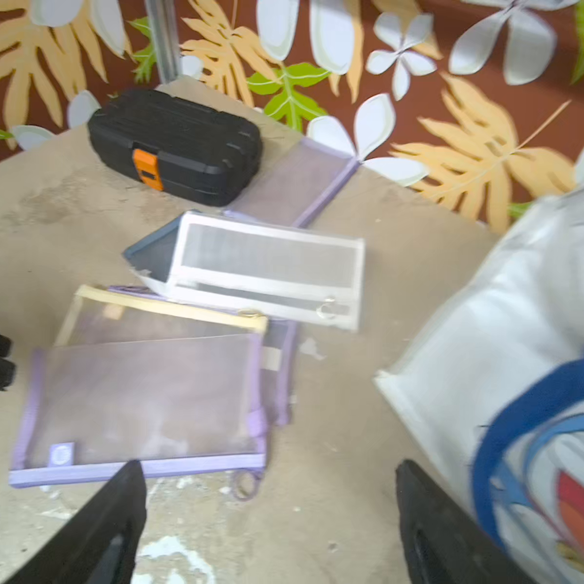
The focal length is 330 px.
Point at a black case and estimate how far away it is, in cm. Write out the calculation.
Location: (206, 144)
Opposite edges: (90, 119), (256, 171)
Apparent size = √((256 − 90)² + (171 − 119)²) = 174 px
Physical size ≈ 24.9 cm
Depth = focal length × physical size ÷ apparent size = 330 × 24.9 ÷ 174 = 47.2 cm
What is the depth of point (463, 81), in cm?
41.8
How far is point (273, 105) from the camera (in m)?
0.63
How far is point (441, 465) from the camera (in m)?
0.30
